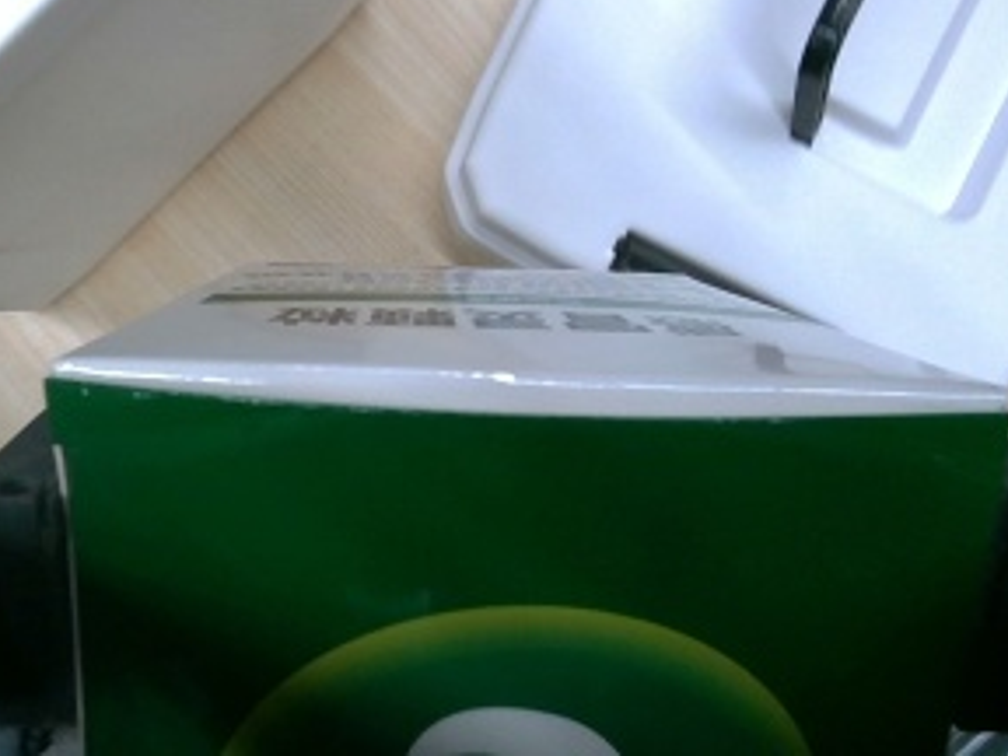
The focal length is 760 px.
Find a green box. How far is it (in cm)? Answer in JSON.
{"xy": [491, 505], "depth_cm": 5.4}
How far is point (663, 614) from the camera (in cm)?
5.6
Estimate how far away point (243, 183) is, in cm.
24.2
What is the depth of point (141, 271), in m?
0.242
